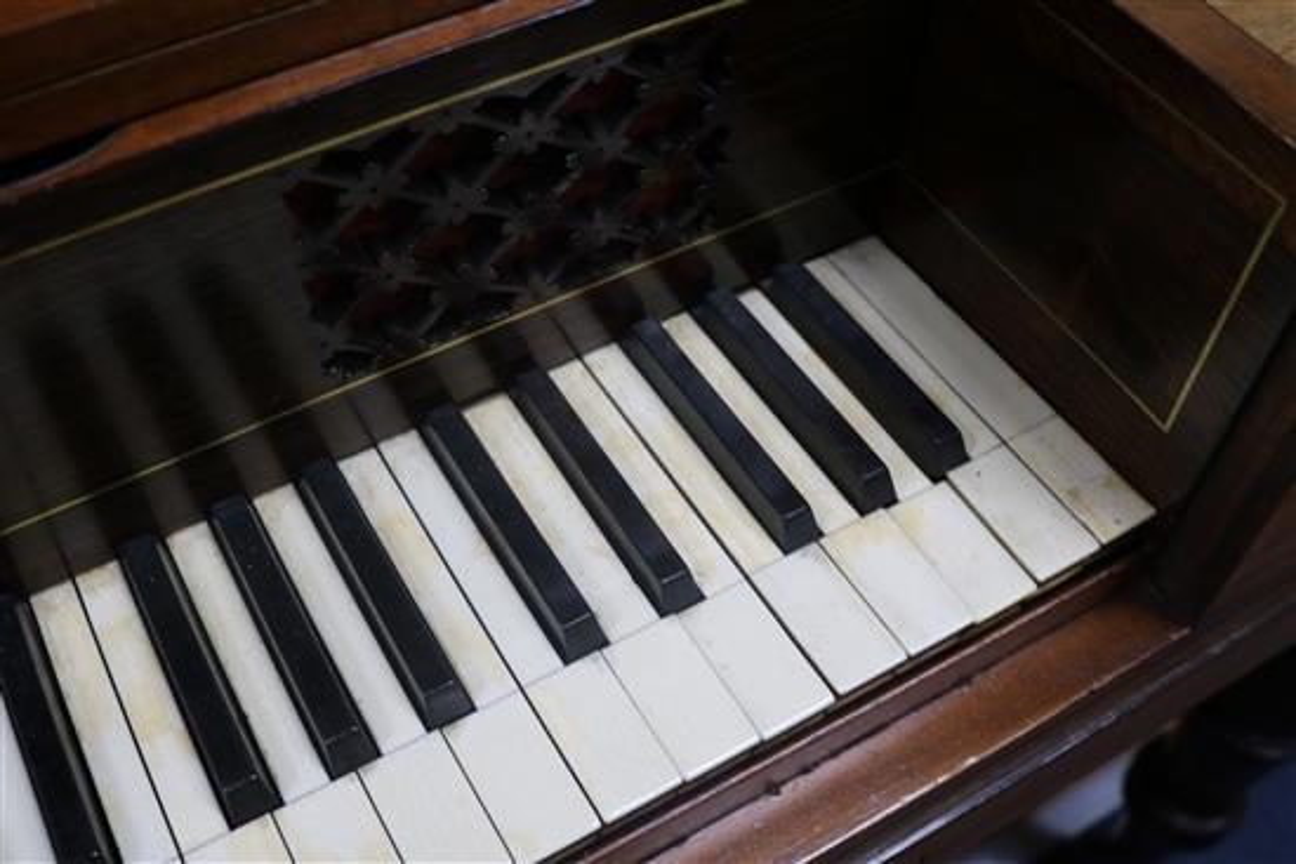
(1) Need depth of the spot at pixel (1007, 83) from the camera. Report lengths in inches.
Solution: 26.9 in
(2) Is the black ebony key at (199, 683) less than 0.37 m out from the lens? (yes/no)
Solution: no
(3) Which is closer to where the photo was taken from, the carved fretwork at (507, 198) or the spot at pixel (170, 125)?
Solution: the spot at pixel (170, 125)
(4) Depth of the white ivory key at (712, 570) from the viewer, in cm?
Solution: 67.6 cm
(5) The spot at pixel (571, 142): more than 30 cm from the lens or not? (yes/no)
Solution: yes
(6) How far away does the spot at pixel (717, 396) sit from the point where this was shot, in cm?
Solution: 71.3 cm
